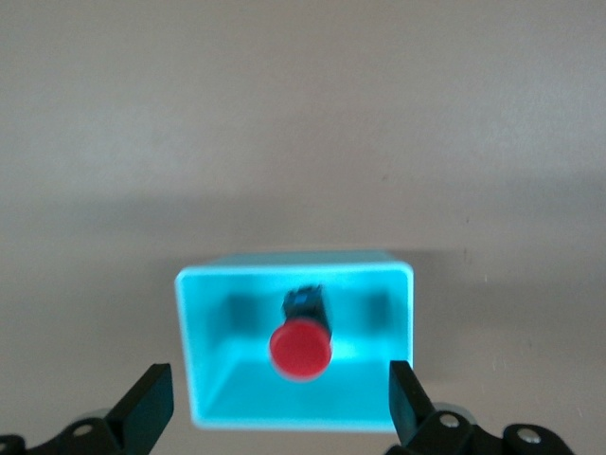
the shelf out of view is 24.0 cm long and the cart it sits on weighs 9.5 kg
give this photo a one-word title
container
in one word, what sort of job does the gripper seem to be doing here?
grasping
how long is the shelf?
24.0 cm
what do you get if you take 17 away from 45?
45 minus 17 is 28.
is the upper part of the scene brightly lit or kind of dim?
kind of dim
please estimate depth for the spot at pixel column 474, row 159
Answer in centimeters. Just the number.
26.3
